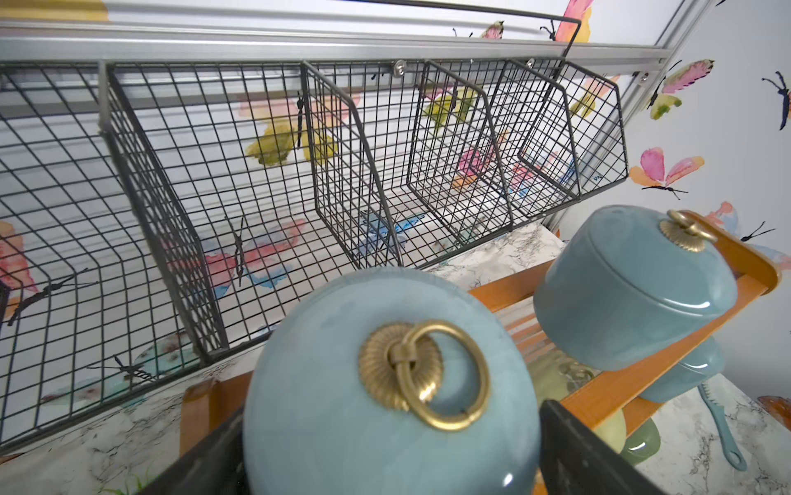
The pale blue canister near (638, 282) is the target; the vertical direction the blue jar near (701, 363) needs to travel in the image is up.
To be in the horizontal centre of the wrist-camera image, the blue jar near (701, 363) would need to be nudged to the left.
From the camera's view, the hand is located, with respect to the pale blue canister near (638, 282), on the left.
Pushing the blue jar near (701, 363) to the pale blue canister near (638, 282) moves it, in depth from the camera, closer
